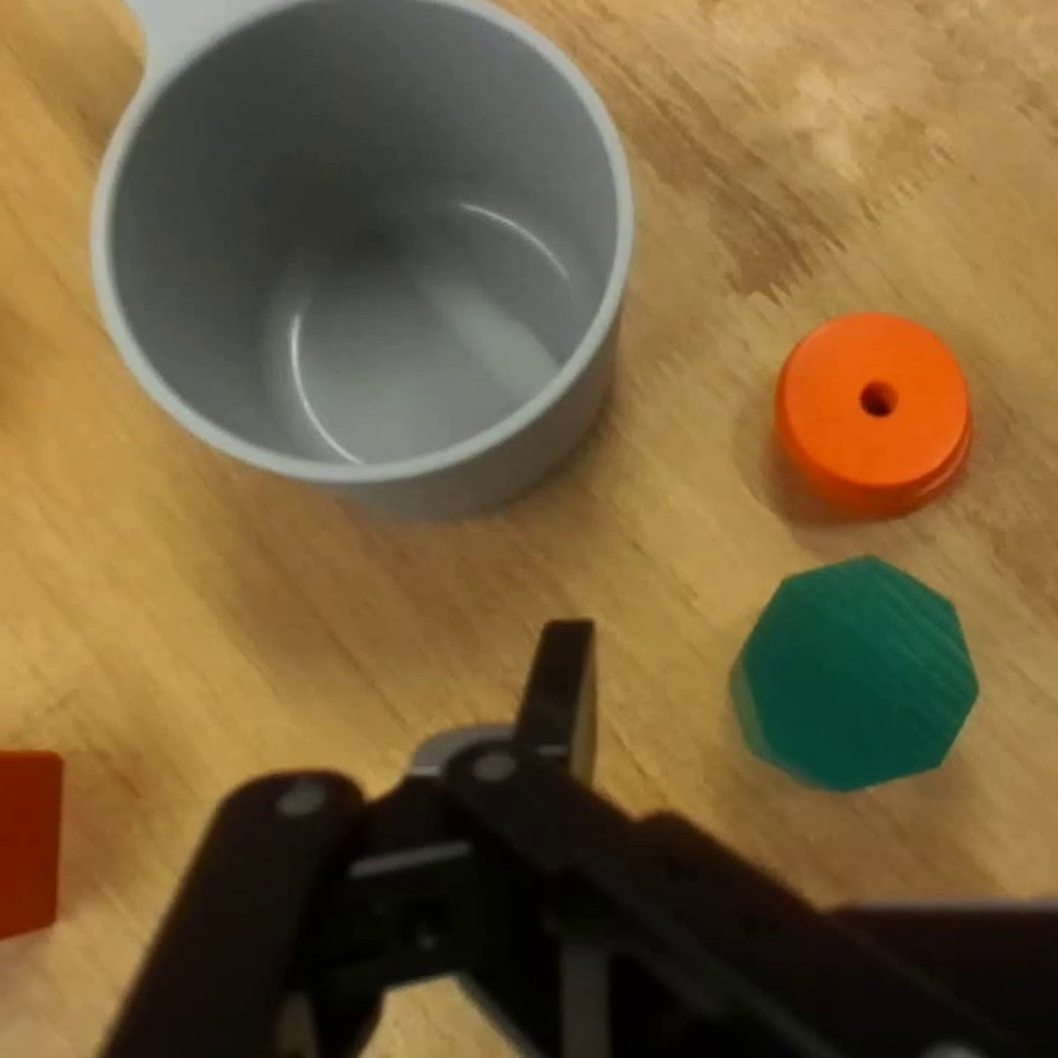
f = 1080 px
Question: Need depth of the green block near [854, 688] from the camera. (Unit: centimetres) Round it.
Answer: Depth: 18 centimetres.

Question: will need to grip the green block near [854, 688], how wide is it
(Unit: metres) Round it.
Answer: Something like 0.04 metres.

